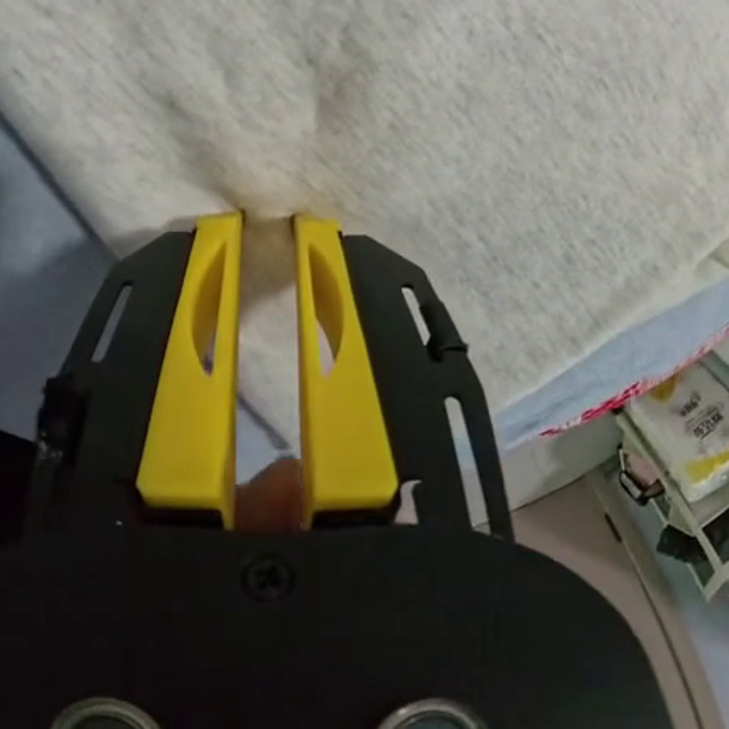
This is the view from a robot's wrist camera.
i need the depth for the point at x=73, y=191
5.3 inches
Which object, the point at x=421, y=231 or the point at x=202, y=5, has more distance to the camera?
the point at x=421, y=231
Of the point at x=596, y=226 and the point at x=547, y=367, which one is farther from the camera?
the point at x=547, y=367
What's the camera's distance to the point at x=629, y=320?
7.7 inches
